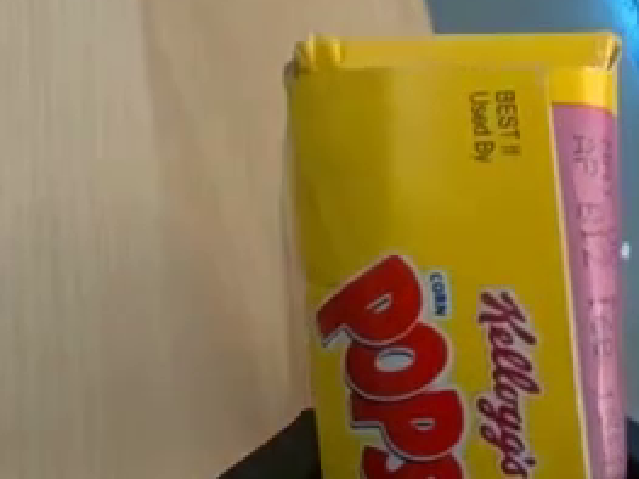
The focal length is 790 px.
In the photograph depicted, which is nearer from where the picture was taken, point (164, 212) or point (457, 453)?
point (457, 453)

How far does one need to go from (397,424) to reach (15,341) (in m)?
0.15

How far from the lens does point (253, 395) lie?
0.704 ft

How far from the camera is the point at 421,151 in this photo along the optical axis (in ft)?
0.27

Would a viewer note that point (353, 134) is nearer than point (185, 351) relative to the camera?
Yes

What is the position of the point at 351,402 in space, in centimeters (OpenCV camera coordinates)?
(0.3, 1.7, 8.1)

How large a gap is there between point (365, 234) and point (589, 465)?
0.03 meters

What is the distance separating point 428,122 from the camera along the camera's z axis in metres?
0.08

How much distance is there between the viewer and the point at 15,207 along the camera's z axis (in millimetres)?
221

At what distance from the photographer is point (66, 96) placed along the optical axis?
9.52 inches

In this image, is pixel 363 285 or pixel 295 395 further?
pixel 295 395

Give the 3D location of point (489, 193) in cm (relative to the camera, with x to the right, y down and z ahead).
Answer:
(1.8, -0.5, 8.1)

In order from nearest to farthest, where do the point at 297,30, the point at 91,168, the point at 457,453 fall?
1. the point at 457,453
2. the point at 91,168
3. the point at 297,30

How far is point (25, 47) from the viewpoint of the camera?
0.24 metres

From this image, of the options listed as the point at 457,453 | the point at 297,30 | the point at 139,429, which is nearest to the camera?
the point at 457,453

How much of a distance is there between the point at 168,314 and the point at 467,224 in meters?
0.15

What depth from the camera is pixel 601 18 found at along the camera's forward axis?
81.18 inches

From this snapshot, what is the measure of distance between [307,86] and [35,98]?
0.17m

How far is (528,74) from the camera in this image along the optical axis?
84mm

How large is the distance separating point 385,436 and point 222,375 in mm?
140

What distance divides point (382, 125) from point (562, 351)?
30 millimetres

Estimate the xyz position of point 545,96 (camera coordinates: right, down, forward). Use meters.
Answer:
(0.024, -0.015, 0.083)

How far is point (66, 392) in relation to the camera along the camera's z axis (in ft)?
0.66
